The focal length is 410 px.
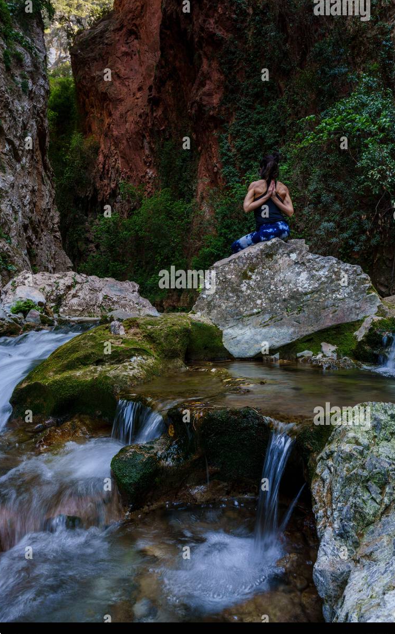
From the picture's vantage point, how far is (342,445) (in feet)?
8.84

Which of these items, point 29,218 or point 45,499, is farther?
point 29,218

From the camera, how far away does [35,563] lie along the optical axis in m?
3.00

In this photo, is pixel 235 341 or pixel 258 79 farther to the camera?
pixel 258 79

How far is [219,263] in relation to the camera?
23.4ft

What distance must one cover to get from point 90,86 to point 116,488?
2908 centimetres

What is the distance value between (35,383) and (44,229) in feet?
50.9

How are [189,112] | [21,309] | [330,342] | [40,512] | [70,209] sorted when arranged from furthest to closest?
[70,209], [189,112], [21,309], [330,342], [40,512]

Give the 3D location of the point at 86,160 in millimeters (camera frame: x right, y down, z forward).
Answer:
(-7167, -10150, 26373)

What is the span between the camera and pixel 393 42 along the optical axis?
35.1ft

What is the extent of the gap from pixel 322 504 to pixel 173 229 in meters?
15.7

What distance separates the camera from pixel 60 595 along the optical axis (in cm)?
269

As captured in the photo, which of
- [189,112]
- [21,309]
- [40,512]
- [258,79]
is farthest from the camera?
[189,112]

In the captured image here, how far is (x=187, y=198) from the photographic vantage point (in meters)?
18.9

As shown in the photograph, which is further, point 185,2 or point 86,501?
point 185,2

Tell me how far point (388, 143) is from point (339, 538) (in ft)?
31.5

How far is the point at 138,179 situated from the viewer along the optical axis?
23181 mm

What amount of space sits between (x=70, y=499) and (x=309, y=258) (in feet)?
16.6

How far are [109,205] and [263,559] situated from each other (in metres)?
24.4

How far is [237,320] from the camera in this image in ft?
21.8

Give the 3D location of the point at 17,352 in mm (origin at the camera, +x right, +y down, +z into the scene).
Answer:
(-3437, 679, 7849)

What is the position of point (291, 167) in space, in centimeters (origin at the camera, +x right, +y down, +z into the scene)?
(273, -435, 1203)

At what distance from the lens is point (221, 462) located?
11.4 feet
